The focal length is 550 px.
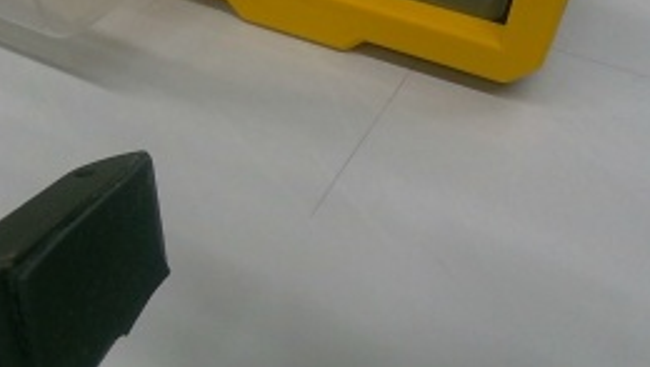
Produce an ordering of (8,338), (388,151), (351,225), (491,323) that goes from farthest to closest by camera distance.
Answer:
1. (388,151)
2. (351,225)
3. (491,323)
4. (8,338)

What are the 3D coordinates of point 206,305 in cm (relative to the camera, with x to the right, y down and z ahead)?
(-3.0, 3.1, 14.6)

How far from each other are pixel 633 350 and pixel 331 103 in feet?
0.413

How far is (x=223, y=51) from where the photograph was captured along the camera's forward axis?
22.3 cm

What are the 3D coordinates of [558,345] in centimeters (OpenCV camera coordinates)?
(6.1, 4.3, 13.9)

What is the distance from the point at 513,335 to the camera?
14.1 centimetres

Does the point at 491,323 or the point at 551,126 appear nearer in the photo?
the point at 491,323

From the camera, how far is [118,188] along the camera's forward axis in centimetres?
7.6

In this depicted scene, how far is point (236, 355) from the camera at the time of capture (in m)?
0.137

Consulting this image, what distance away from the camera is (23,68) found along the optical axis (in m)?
0.211

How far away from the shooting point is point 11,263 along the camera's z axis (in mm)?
61

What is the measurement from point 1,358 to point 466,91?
18.3cm

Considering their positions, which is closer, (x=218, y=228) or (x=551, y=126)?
(x=218, y=228)

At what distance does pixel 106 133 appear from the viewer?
0.619ft

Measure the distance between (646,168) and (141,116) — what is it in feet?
0.588

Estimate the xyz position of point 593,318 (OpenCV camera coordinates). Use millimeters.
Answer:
(74, 37, 144)

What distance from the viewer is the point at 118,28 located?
0.760 feet

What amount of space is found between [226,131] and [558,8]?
0.120 meters

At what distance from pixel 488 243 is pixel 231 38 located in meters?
0.136

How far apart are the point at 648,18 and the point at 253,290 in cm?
23.9

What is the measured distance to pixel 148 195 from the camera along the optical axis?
8.4cm

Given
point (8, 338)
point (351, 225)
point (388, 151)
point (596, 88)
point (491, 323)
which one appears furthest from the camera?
point (596, 88)
